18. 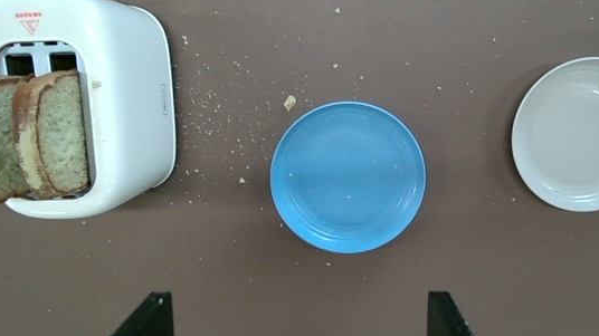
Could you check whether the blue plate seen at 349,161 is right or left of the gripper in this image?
right
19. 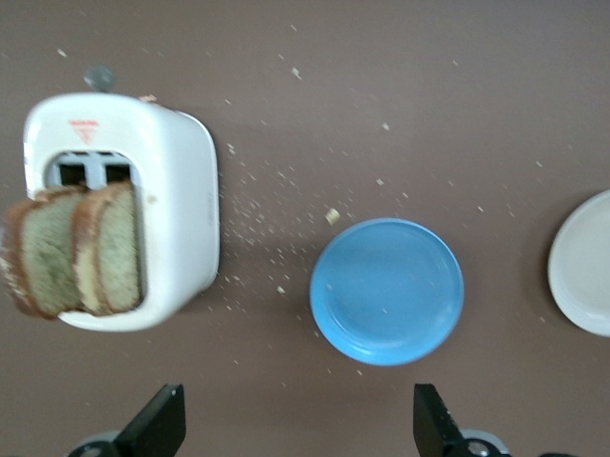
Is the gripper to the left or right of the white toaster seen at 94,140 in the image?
right
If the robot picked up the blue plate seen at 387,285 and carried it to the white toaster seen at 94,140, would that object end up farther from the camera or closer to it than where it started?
closer
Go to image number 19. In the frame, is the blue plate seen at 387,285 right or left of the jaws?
right
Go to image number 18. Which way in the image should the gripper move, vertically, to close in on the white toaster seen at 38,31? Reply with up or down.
up
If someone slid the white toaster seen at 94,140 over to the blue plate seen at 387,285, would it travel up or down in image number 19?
down
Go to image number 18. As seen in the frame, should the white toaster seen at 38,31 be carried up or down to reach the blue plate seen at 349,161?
down
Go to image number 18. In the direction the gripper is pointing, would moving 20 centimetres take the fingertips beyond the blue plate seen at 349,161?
nope
